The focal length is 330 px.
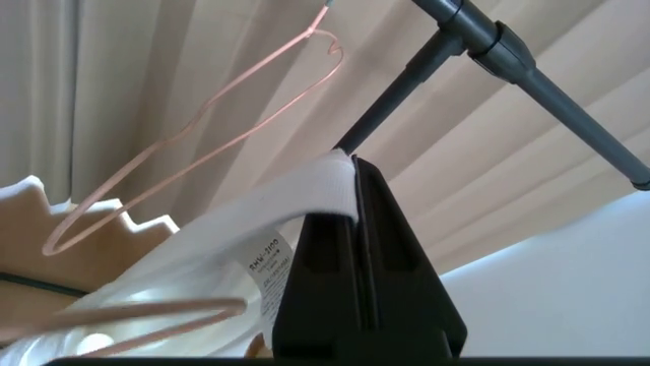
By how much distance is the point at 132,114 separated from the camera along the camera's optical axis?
0.801 meters

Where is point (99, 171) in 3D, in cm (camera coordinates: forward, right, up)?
(98.7, -69.0, 4.0)

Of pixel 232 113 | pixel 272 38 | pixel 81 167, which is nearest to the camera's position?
pixel 272 38

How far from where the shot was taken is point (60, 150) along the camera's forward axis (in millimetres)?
939

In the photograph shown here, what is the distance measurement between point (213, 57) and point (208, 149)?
0.290 m

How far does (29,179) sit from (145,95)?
58.9 centimetres

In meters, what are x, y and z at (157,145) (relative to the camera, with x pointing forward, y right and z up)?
(0.848, -0.434, 0.101)

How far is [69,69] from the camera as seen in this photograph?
703 millimetres

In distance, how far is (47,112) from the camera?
2.654 ft

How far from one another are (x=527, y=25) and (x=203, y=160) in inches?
31.21

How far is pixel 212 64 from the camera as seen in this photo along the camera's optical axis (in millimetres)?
668

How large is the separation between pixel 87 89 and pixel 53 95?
0.337ft

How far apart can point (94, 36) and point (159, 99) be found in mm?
170

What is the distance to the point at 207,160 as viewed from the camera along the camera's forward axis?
2.984 ft

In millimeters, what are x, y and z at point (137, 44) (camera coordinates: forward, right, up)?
(647, -375, 283)

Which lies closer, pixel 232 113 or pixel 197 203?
pixel 232 113

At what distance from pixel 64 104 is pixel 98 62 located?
203mm

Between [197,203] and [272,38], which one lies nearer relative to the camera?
[272,38]

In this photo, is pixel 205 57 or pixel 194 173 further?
pixel 194 173

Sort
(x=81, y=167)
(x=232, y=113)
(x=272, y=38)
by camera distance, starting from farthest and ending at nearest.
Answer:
1. (x=81, y=167)
2. (x=232, y=113)
3. (x=272, y=38)

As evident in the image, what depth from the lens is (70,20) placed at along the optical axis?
2.017 ft

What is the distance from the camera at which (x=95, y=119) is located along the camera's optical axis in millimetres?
820

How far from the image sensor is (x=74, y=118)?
0.832m
